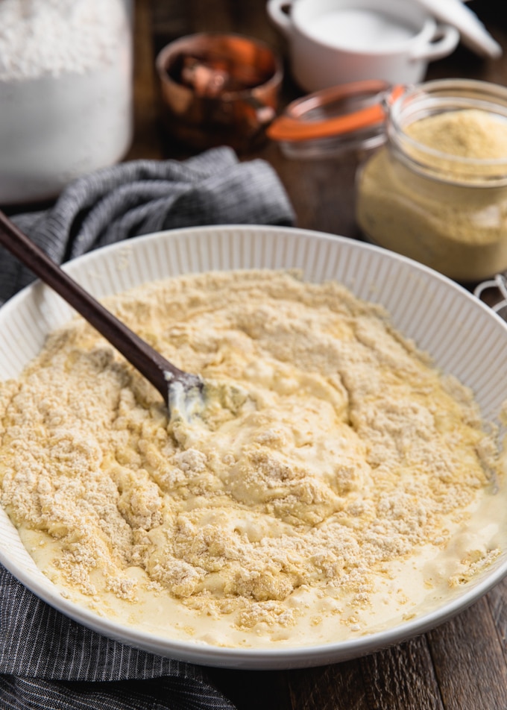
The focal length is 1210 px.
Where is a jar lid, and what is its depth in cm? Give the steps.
Pixel: (335, 120)
Edge pixels: (273, 139), (402, 92)
Apparent size = √((402 − 273)² + (139 − 92)²) = 137 px
True size ≈ 9.1 cm
Depth = focal length × true size / apparent size = 1210 × 9.1 / 137 = 80.4 cm
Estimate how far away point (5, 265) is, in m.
0.736
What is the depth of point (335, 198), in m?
0.834
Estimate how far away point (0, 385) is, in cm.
64.7
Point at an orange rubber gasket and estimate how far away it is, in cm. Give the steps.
Pixel: (336, 123)
Edge pixels: (268, 132), (403, 90)
Apparent size = √((403 − 268)² + (132 − 90)²) = 141 px
True size ≈ 9.2 cm
Depth = focal length × true size / apparent size = 1210 × 9.2 / 141 = 79.0 cm
